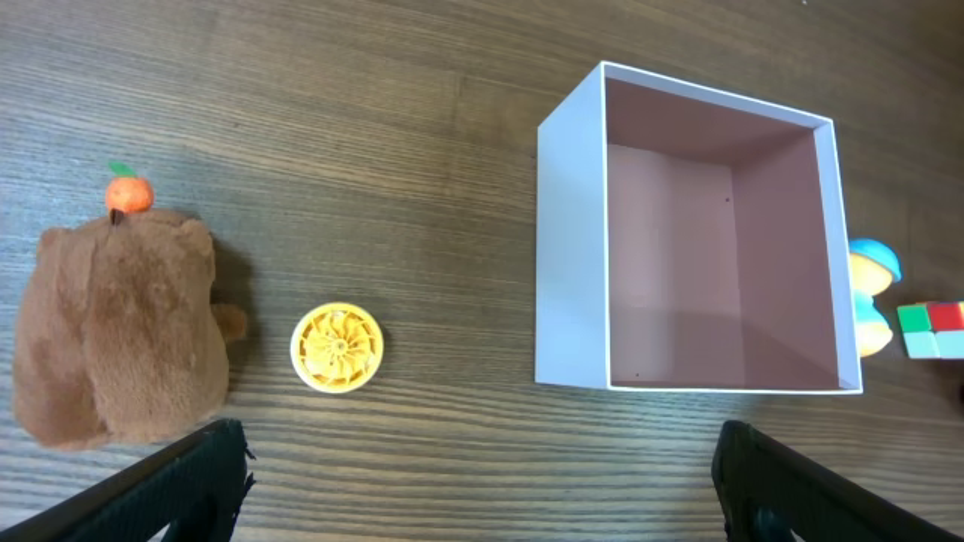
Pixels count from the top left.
Suppose the frame gets spun around a half turn. Would the brown plush toy then be to the left or right of the yellow disc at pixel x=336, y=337?
right
Splitting the picture with one vertical line so the yellow disc and the brown plush toy land on different sides, which side gets the brown plush toy: right or left?
left
